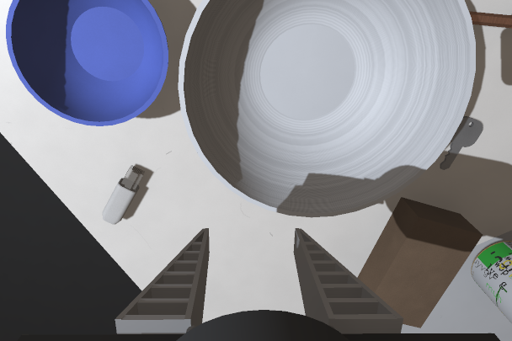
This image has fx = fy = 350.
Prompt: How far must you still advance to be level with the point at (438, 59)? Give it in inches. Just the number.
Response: 3.2

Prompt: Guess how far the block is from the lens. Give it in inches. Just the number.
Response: 10.8

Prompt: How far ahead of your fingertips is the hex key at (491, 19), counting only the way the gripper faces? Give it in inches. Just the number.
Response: 4.4

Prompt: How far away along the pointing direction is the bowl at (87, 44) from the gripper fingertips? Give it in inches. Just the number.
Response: 4.4

